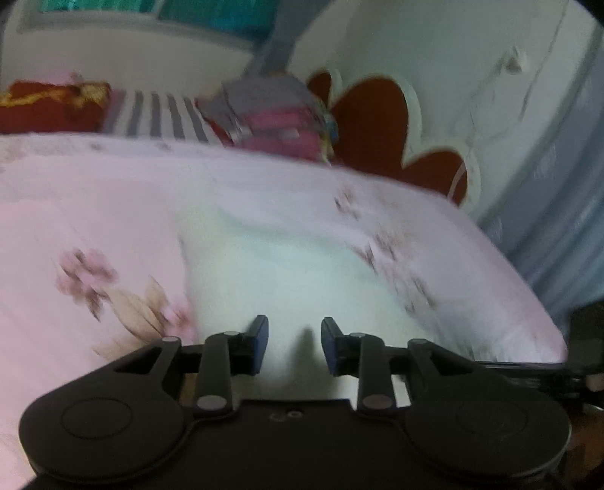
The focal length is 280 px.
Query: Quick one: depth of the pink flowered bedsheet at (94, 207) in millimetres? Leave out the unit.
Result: 203
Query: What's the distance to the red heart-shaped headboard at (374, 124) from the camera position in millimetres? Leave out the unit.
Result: 1229
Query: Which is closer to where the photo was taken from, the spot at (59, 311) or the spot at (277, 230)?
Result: spot at (59, 311)
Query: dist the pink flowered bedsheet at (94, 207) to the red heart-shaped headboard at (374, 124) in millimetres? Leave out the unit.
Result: 1316
